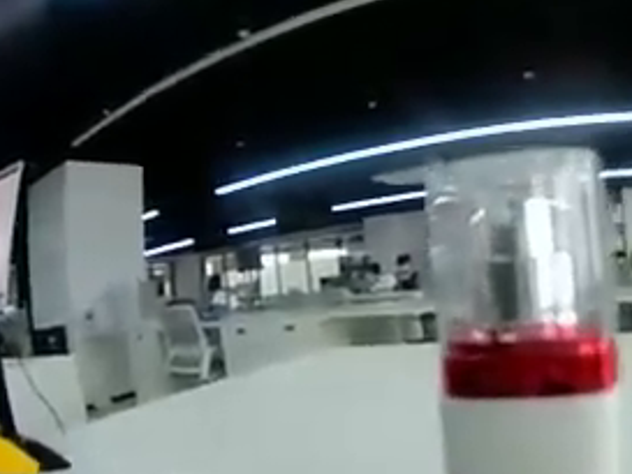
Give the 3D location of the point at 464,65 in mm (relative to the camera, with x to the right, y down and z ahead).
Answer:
(1055, -1372, 3528)

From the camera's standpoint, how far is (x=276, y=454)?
1.433 feet

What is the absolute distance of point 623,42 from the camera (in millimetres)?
2831

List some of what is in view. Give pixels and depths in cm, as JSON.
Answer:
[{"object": "pump bottle", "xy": [531, 470], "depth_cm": 7.7}]

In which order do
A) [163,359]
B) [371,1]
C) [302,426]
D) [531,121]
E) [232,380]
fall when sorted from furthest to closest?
[531,121] → [163,359] → [371,1] → [232,380] → [302,426]

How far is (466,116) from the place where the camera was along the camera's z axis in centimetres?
434.3

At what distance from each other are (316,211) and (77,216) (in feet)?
8.039

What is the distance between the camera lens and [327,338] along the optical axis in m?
2.821

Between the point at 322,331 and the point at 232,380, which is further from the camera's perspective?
the point at 322,331

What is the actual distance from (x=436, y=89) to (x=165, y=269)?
11.821 feet

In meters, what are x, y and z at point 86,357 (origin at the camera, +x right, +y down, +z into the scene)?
(-2.160, 0.953, 4.072)

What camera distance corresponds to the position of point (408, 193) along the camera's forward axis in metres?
4.747

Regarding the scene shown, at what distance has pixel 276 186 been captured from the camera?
206.77 inches

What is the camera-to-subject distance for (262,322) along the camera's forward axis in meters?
3.019

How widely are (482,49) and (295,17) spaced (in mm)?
1374

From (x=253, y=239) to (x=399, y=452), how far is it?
5041mm

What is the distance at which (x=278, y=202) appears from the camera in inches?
207.39

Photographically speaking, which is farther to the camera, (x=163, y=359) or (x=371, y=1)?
(x=163, y=359)
